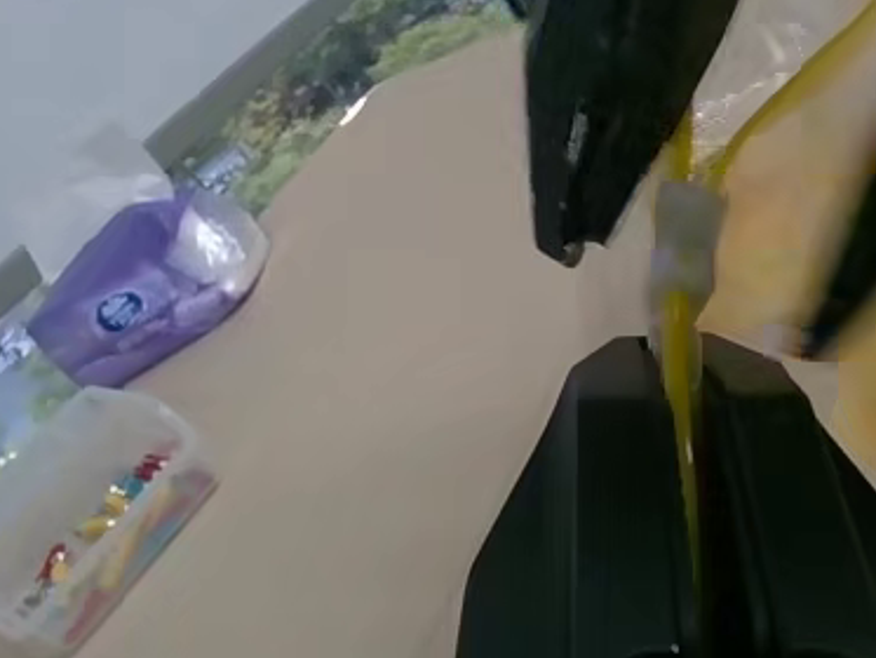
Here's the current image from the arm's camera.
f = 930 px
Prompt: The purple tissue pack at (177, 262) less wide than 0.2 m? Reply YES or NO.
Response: YES

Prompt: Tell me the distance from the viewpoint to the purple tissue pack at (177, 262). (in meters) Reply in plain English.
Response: The z-distance from the camera to the purple tissue pack at (177, 262) is 0.540 m.

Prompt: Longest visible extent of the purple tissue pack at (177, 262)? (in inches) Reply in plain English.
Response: Taking its longest dimension, the purple tissue pack at (177, 262) measures about 5.4 in.

